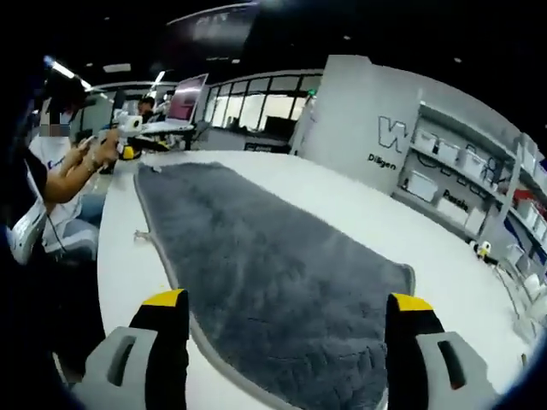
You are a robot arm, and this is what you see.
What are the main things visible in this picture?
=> A grey cloth on a white table, two black and yellow gripper fingers, seated people, a monitor, windows, and shelves holding white bins.
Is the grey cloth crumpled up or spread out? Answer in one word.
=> Spread
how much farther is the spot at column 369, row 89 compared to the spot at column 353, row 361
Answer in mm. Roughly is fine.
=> 1985
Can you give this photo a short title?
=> Robot gripper workspace in an office
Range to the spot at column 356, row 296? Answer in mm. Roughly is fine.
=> 213
